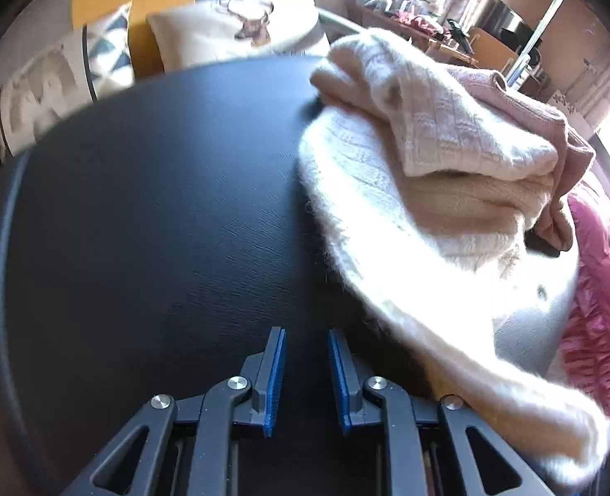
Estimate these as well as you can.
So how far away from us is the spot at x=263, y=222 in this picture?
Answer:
Roughly 17 cm
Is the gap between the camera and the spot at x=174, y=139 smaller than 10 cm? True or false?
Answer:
False
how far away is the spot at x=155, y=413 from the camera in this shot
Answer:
Roughly 5 cm
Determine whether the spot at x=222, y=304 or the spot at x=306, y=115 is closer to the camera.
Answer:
The spot at x=222, y=304
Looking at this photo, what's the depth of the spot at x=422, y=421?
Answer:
Roughly 6 cm
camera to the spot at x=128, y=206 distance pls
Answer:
Roughly 16 cm
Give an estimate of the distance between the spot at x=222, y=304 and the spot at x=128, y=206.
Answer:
Roughly 11 cm
